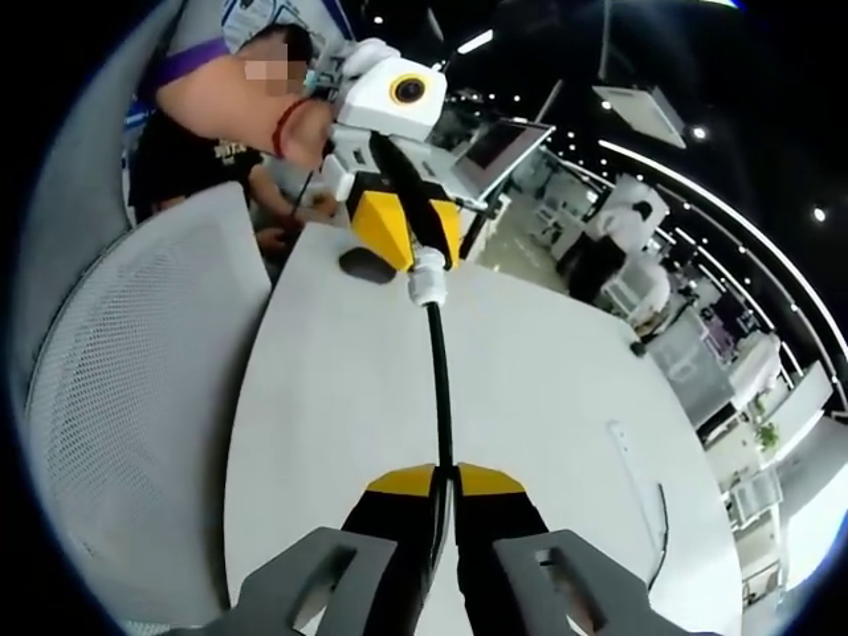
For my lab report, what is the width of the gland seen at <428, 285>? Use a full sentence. The span of the gland seen at <428, 285> from edge to edge is 1.8 cm.
